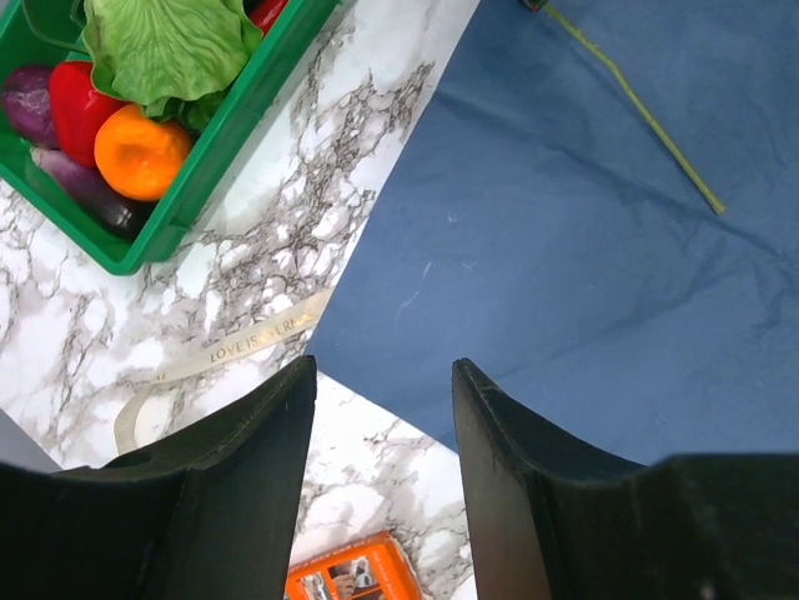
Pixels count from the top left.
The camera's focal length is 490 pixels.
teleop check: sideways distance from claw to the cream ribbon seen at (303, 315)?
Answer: Probably 8.5 centimetres left.
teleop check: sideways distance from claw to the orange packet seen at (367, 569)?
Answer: Probably 2.4 centimetres left.
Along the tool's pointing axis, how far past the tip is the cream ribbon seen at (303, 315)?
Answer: Still 20.4 centimetres.
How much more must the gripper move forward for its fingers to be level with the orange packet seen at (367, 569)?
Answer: 1.4 centimetres or so.
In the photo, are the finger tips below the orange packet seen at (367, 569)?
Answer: No.
